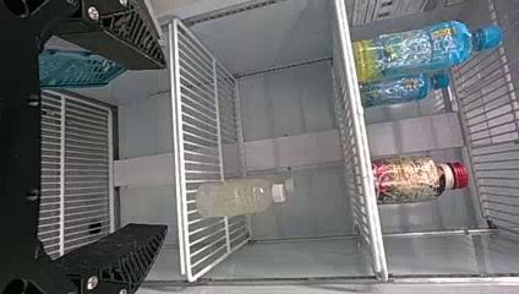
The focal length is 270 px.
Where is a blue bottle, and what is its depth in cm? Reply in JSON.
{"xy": [424, 50], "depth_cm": 37.3}
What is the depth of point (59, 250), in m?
0.70
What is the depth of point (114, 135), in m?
0.89
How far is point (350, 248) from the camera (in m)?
0.54
